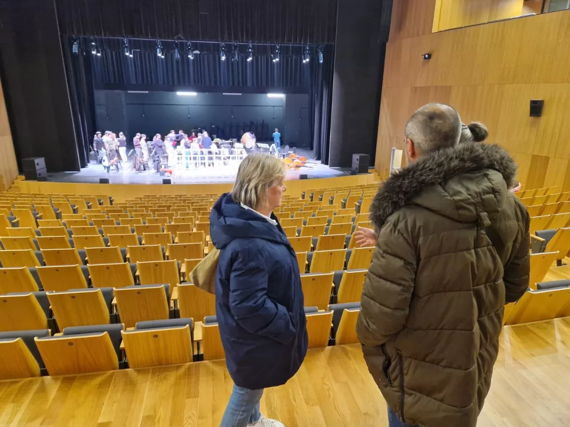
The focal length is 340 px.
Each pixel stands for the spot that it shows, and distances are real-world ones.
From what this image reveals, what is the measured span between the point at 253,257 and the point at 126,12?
14026 millimetres

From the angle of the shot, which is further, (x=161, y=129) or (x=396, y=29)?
(x=161, y=129)

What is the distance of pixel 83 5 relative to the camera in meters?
11.8

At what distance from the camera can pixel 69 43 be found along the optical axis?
13.1 m

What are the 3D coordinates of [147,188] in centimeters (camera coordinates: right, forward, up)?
(-442, 1100, 79)

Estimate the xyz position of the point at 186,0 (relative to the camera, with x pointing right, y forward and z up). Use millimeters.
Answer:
(-3493, 12162, 7568)

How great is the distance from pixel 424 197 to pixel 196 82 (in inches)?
749

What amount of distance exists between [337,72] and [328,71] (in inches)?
54.5

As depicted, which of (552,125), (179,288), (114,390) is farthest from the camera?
(552,125)

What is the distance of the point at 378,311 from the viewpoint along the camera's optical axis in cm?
112

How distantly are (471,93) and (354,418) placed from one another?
9899mm

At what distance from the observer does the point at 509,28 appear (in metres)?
8.26

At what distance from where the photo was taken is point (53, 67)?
12369 millimetres

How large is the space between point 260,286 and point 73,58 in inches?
651

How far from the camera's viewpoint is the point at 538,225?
4.49 metres

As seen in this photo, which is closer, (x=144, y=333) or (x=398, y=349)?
(x=398, y=349)

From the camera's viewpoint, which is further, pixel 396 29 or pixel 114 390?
pixel 396 29

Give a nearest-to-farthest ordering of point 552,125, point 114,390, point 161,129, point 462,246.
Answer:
point 462,246, point 114,390, point 552,125, point 161,129

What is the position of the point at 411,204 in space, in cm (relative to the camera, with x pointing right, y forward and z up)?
(40, 108, 3)

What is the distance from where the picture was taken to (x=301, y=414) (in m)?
2.03

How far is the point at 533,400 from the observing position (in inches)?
82.8

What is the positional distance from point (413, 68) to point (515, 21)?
12.0ft

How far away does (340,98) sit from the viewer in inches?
547
